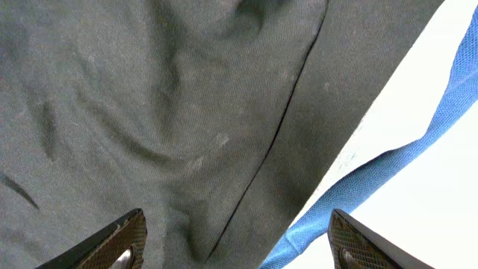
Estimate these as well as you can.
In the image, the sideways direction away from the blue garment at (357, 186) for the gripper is left.
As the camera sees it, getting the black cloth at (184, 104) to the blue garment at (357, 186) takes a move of 9.2 cm to the right, 4.3 cm down and 2.1 cm forward.
